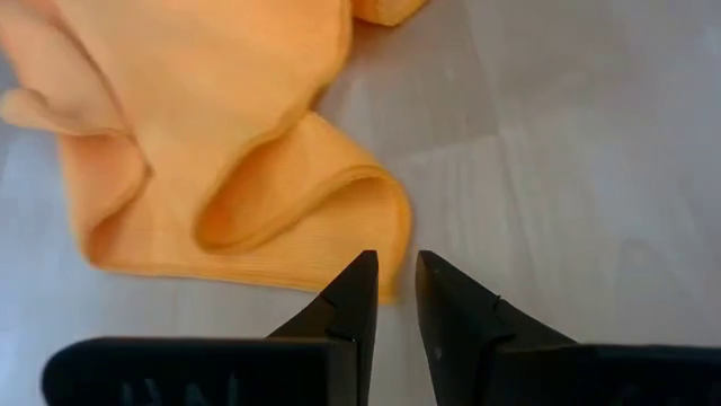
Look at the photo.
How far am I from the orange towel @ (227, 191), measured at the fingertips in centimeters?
8.3
